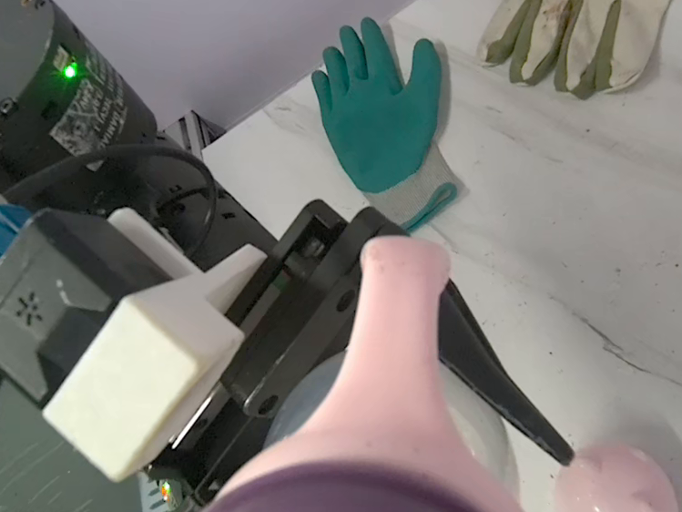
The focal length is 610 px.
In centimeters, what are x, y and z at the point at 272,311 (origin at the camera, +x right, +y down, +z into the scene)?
(-2.1, 1.6, 18.9)

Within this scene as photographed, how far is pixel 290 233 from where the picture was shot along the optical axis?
195 mm

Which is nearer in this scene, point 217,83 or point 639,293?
point 639,293

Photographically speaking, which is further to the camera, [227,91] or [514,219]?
[227,91]

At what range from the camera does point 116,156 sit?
19.8 centimetres

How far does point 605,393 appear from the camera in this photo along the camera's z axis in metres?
0.40

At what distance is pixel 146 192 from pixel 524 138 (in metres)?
0.37

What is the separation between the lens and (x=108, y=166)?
7.91 inches

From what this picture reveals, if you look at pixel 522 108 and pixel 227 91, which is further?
pixel 227 91

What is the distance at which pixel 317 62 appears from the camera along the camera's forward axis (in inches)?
27.17

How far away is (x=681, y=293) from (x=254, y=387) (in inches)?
13.09

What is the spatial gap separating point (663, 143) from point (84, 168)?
0.41 m

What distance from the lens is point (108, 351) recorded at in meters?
0.12

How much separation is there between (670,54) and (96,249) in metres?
0.48

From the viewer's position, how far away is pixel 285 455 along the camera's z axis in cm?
8.3

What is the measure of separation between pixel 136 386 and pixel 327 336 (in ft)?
0.26

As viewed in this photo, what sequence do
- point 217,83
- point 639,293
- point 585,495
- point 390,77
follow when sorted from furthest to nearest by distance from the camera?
1. point 217,83
2. point 390,77
3. point 639,293
4. point 585,495

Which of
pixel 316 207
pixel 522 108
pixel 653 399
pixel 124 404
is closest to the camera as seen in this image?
pixel 124 404

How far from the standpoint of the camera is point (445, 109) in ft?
1.81

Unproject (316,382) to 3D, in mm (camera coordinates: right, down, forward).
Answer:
(-7, 36, 185)

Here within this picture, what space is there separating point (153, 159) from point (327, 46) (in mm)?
496

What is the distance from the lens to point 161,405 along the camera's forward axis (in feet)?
0.38

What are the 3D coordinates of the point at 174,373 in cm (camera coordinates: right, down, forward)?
(-3.2, 2.1, 11.6)
